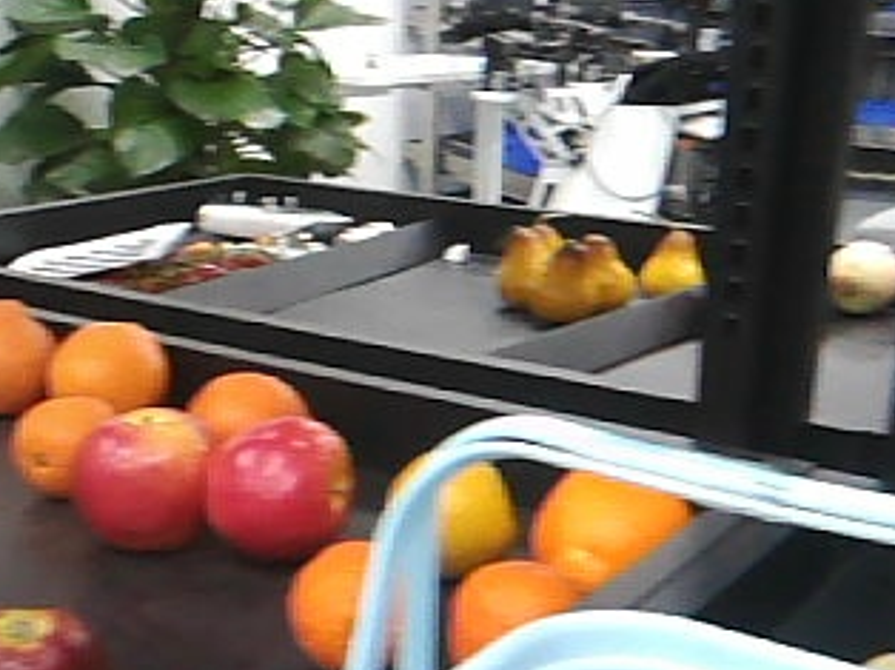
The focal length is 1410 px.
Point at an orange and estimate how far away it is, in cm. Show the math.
Pixel: (47, 434)
Edges: (28, 481), (75, 396)
Apparent size = sqrt((75 - 28)^2 + (481 - 396)^2) = 97 px
Physical size ≈ 6.8 cm
Distance = focal length * physical size / apparent size = 1410 * 6.8 / 97 = 98.8 cm
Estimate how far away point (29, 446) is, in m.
0.993
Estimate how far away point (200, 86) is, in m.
2.796
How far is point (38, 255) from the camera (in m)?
1.756
